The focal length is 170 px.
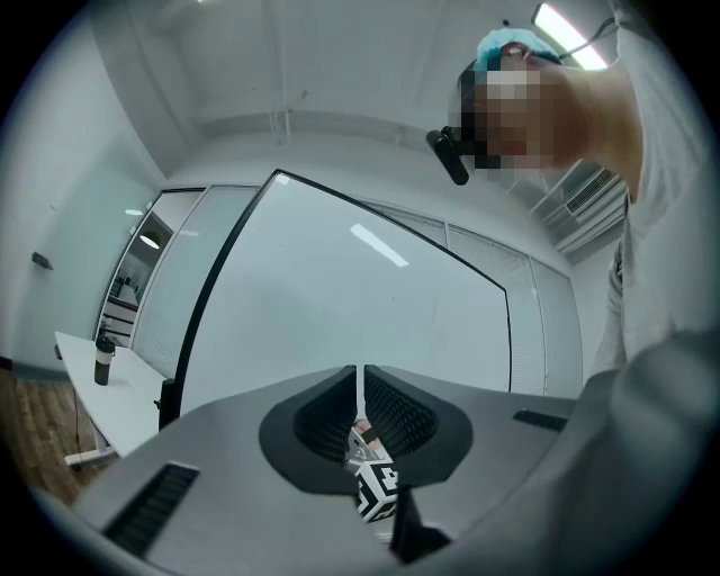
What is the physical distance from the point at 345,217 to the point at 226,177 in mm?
1745

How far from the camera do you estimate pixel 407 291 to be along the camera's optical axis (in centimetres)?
47.2

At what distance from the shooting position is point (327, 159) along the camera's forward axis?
143.7 centimetres

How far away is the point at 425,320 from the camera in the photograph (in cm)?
47.2

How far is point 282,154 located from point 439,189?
164.2 cm

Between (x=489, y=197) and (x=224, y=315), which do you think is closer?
(x=224, y=315)

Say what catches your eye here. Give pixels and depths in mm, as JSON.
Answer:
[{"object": "board", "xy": [339, 294], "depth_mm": 384}]

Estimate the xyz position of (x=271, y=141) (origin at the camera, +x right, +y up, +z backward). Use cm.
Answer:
(-102.5, 168.5, -147.0)

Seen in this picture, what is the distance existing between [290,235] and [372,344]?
32.0 centimetres

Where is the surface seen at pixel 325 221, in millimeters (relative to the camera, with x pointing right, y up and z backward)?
(-91, 172, -423)

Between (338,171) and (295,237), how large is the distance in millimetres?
1397

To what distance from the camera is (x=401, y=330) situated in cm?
42.6

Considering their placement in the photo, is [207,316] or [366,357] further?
[366,357]

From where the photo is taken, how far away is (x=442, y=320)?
0.503 meters

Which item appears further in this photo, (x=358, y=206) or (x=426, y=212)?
(x=426, y=212)

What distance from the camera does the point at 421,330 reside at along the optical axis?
0.455 meters

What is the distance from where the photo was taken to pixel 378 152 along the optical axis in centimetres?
156.0

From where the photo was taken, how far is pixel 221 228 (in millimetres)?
1072
